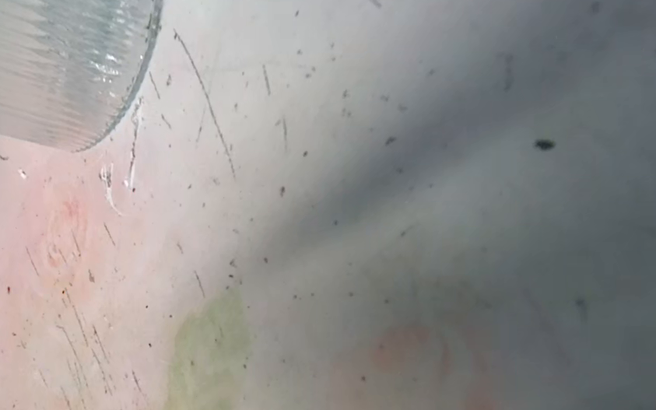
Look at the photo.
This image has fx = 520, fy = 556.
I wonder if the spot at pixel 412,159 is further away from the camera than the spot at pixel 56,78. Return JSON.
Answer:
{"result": false}
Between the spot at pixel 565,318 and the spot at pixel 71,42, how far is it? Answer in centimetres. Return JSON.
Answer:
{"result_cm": 14.1}
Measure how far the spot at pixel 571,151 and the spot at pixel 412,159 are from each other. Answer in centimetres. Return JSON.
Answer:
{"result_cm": 2.6}
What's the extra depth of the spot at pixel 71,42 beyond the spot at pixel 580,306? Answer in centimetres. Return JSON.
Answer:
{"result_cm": 5.2}
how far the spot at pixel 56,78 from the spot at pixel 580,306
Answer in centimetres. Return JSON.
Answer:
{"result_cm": 14.4}
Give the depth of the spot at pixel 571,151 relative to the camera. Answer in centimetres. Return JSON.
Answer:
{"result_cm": 10.3}
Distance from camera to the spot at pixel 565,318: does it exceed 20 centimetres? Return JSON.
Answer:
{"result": false}
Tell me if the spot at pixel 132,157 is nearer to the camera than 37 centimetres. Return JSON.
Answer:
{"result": true}
